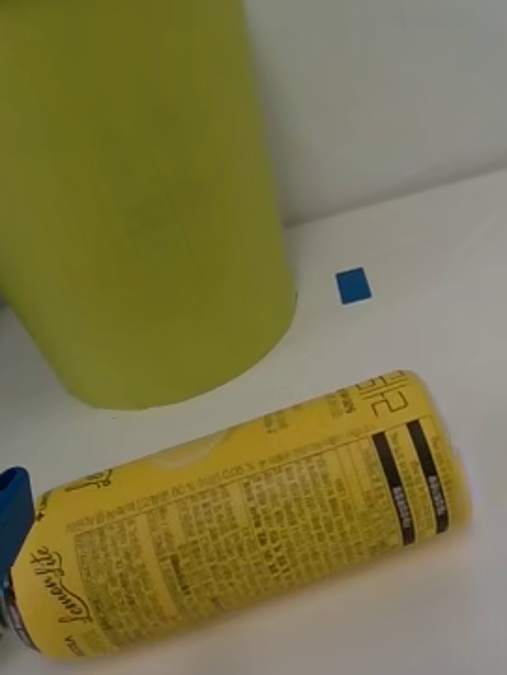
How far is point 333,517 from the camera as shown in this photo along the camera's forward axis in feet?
0.857

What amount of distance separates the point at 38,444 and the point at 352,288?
203mm

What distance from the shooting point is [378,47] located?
1.528 feet

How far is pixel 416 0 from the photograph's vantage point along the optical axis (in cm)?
44.9

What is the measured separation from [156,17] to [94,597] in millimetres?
224

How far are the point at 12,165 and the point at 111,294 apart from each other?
0.266ft

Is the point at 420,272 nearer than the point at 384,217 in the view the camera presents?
Yes

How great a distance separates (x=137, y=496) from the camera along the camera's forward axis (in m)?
0.270

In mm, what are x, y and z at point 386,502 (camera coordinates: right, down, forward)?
(47, 57, 261)

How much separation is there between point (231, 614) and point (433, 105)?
1.182ft

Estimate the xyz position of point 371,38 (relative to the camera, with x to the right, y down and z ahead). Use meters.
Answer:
(0.077, -0.197, 0.462)

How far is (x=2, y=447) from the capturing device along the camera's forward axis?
1.384 ft

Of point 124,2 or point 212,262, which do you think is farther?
point 212,262

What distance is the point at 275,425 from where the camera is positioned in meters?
0.278

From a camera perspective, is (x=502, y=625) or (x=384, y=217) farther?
(x=384, y=217)

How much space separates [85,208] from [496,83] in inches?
12.30

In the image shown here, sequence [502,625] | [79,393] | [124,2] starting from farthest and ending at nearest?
[79,393] → [124,2] → [502,625]

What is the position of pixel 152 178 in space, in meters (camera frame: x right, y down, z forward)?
(-0.046, -0.074, 0.336)

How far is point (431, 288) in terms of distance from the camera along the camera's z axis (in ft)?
1.418

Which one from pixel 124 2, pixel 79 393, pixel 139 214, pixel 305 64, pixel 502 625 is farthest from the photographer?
pixel 305 64

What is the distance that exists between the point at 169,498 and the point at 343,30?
1.082 ft

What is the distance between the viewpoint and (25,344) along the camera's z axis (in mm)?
507

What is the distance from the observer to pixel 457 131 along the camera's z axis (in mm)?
508
